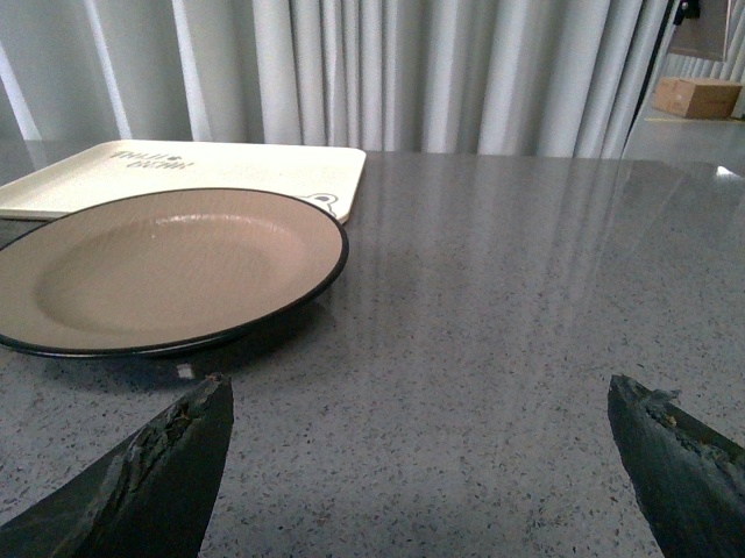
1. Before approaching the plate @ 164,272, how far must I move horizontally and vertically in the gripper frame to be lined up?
0.158 m left; 0.089 m down
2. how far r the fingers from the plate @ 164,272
0.281 m
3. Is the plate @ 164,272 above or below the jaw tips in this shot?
above
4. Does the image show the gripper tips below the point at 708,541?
no
